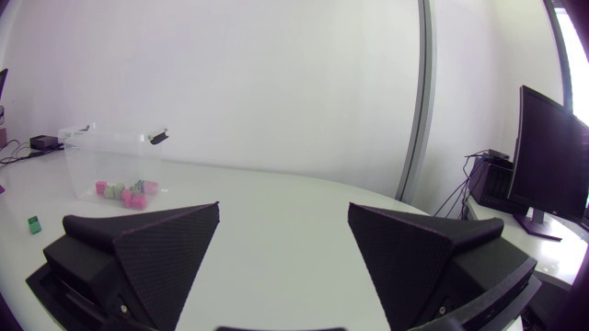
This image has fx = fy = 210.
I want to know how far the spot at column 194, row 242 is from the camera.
7.4 cm
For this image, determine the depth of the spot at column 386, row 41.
75.6 cm
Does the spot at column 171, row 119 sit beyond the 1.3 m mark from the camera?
No
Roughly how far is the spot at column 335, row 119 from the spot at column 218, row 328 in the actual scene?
77.8 cm
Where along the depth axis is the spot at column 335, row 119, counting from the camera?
81.2 cm
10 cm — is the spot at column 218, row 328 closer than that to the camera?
No
